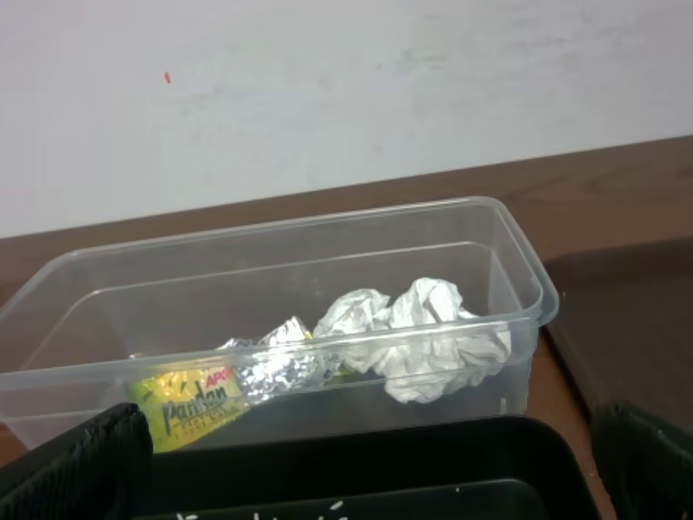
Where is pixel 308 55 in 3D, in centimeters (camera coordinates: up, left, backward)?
(23.3, 4.3, -53.6)

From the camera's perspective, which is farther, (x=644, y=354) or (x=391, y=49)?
(x=391, y=49)

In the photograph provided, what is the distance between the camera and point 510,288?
0.905 feet

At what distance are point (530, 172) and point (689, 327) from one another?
0.970 ft

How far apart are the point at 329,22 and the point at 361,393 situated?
432 mm

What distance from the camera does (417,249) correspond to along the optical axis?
13.08 inches

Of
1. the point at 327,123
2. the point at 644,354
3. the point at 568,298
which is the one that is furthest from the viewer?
the point at 327,123

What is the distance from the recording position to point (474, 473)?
247 mm

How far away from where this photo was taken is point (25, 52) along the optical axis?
539 mm

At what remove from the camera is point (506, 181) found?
1.825 ft

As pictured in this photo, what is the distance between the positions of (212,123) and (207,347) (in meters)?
0.31

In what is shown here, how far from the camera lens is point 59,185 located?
619 millimetres

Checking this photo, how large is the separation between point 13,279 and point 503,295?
1.791 ft

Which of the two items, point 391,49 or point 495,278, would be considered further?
point 391,49

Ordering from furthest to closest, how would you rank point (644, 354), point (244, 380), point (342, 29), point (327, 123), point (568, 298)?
point (327, 123) > point (342, 29) > point (568, 298) > point (644, 354) > point (244, 380)

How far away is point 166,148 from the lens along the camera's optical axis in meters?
0.59

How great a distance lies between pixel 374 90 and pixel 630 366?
15.91 inches

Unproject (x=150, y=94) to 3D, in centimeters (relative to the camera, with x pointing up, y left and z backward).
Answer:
(19.5, 23.0, -56.0)

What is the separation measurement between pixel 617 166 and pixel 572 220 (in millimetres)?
143

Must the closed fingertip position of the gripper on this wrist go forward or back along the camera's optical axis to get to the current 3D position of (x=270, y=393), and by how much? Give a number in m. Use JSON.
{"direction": "forward", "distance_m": 0.145}

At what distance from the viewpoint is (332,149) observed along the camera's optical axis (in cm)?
59.2

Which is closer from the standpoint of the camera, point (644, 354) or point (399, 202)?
point (644, 354)

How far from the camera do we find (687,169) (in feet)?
1.66

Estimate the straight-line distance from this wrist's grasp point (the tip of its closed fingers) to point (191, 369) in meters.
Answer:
0.16

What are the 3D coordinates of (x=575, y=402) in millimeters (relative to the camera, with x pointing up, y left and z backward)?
(-88, -142, -282)

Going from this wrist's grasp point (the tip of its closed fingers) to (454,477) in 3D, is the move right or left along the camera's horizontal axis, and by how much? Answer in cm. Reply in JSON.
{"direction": "right", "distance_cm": 5.5}

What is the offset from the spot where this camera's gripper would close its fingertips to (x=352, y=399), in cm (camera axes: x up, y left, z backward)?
(-3.9, 0.0, -15.0)
